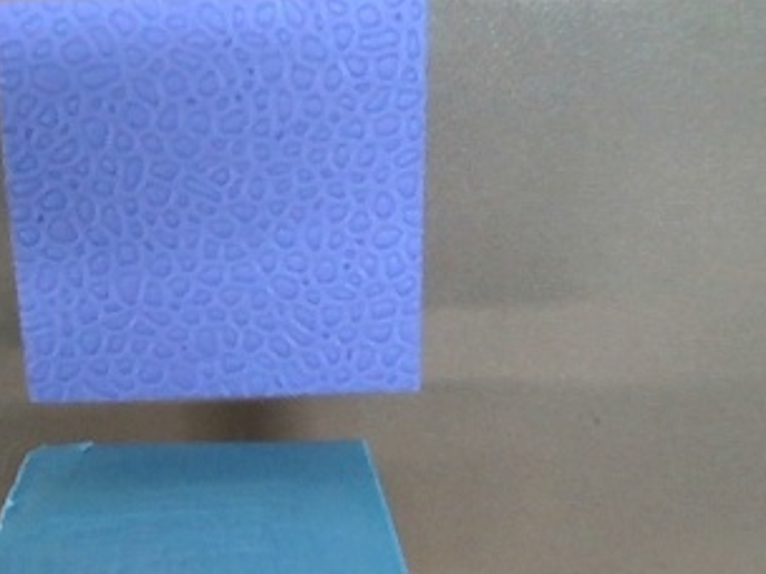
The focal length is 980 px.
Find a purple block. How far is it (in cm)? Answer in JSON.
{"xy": [212, 149], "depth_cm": 13.5}
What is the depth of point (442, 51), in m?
0.19
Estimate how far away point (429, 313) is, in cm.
21.0
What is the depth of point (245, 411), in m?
0.22
